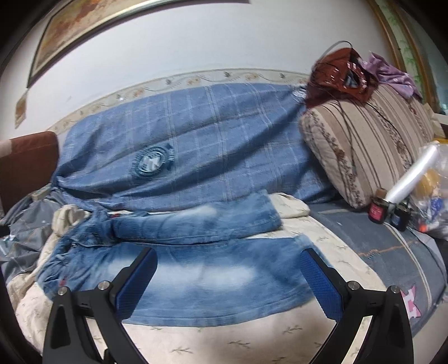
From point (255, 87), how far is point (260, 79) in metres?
0.293

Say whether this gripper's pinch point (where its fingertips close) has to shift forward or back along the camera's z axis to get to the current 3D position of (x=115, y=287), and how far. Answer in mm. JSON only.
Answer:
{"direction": "back", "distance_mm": 68}

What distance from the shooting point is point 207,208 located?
16.24 inches

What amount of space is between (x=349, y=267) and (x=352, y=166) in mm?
253

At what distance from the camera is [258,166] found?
0.513 metres

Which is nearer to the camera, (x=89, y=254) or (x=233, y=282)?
(x=233, y=282)

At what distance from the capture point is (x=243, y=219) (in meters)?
0.379

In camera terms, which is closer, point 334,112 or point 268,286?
point 268,286

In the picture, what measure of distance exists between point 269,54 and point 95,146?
96.9 centimetres

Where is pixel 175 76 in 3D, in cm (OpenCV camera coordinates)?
(-25.8, -61.6, 68.9)

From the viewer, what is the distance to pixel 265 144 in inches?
20.47

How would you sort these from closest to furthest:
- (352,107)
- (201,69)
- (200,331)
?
(200,331)
(352,107)
(201,69)

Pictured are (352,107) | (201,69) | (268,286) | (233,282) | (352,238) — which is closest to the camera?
(268,286)

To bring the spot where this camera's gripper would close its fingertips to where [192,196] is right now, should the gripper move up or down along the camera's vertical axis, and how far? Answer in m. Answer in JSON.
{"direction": "up", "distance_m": 0.038}

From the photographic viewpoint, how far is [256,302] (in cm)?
19.1

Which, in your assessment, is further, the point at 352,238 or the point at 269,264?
the point at 352,238

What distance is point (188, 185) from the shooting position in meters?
0.506

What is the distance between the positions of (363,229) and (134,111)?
807 mm

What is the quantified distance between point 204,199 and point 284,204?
0.735 ft

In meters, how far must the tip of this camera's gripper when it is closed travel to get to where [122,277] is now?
0.081

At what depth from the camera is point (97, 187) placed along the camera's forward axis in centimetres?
46.8

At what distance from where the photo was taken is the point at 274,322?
0.167 m

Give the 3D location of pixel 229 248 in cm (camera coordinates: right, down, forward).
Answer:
(0.5, 9.5, 30.4)

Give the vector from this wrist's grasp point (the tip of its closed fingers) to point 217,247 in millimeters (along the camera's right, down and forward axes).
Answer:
(-20, 59, 188)

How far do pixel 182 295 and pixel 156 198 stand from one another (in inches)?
13.86

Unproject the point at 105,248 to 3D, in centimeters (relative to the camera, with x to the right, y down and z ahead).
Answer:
(-29.4, 12.6, 32.5)

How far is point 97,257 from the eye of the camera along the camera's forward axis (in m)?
0.287
